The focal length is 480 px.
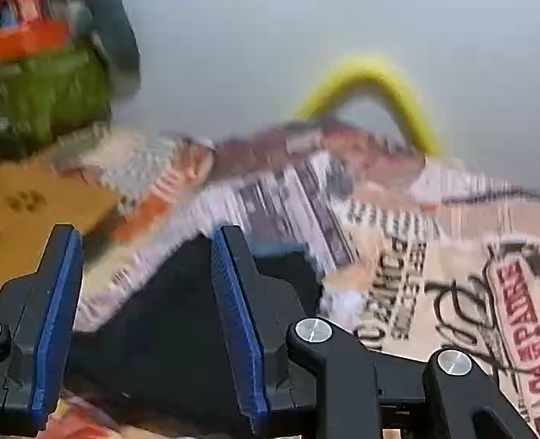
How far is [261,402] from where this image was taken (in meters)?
0.074

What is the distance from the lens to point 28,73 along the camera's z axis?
53.67 inches

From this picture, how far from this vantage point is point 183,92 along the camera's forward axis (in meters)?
1.750

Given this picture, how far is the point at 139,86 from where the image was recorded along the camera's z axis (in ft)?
5.861

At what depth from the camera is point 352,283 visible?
26.45 inches

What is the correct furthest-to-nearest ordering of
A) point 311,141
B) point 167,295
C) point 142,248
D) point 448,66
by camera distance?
1. point 448,66
2. point 311,141
3. point 142,248
4. point 167,295

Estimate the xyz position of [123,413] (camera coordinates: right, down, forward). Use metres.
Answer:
(-0.143, 0.215, 0.469)

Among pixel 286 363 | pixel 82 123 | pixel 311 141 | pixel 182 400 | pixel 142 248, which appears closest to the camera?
pixel 286 363

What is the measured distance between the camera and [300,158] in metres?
0.837

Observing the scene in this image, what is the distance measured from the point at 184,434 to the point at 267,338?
425 millimetres

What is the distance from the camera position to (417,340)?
0.532m

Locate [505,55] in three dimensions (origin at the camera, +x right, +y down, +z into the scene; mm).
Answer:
(798, -469, 1359)

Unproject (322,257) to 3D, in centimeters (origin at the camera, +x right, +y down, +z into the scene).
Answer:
(8.0, 5.8, 71.6)

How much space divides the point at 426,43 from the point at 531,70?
0.379 meters

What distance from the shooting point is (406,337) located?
1.766 ft

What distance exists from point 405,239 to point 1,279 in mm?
630

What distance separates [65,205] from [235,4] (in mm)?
1006

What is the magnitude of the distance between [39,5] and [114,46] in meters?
0.333

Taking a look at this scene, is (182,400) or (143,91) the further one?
(143,91)

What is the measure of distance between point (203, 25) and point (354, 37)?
0.543m

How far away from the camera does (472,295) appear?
618mm

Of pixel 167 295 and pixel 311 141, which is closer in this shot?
pixel 167 295

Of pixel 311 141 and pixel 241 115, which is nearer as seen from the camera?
pixel 311 141
